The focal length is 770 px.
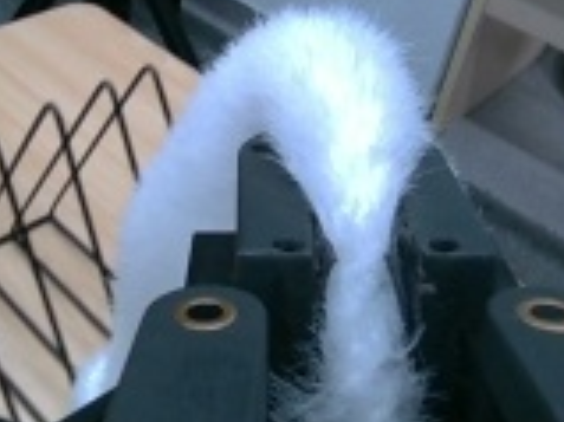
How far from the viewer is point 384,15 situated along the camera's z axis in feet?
5.318

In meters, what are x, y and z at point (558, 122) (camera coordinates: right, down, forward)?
(0.658, -0.213, 1.833)

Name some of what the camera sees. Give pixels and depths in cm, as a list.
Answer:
- fuzzy fabric [324,157]: 10.1 cm

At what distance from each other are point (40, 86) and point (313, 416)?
606 millimetres

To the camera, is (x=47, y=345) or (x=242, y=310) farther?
(x=47, y=345)

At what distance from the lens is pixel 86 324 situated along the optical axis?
47.5cm

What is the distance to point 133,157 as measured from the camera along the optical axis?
57.9 centimetres

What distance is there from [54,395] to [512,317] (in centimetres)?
40.5

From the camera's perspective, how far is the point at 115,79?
2.179 feet

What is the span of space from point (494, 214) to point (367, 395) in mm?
1521

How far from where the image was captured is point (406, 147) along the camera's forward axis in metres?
0.106

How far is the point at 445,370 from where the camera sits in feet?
0.278

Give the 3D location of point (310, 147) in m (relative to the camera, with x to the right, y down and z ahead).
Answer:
(0.004, -0.009, 0.104)

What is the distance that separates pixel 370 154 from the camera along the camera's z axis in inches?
3.94

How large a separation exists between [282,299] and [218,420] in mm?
28

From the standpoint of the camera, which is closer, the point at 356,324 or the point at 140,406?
the point at 140,406

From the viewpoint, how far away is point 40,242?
516 mm
